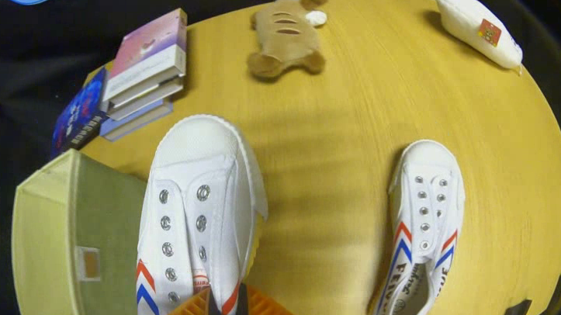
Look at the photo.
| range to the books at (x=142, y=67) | 37 centimetres |
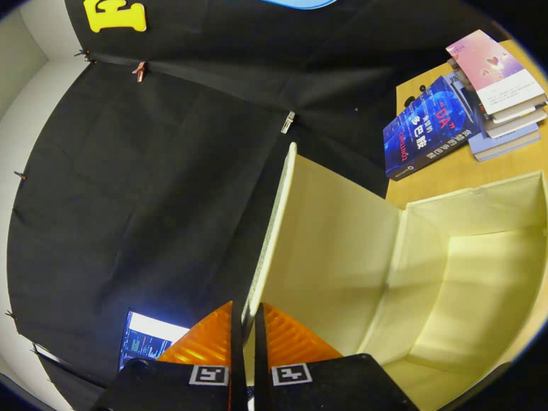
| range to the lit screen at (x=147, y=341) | 56 centimetres |
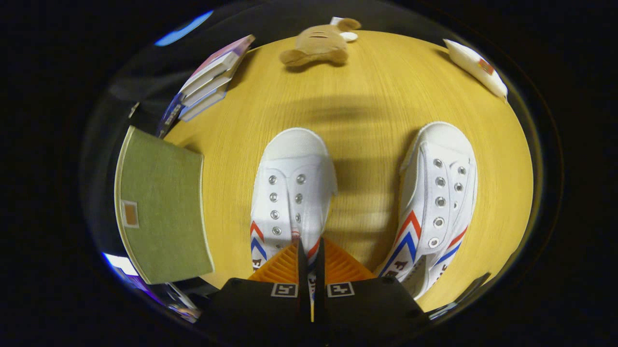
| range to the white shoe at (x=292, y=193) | 14 centimetres |
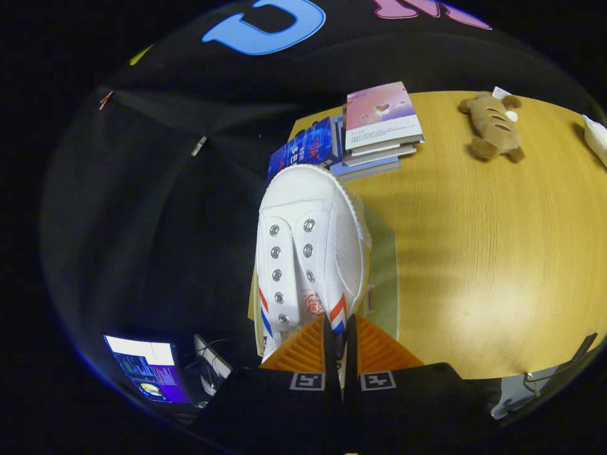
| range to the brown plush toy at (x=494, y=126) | 23 centimetres |
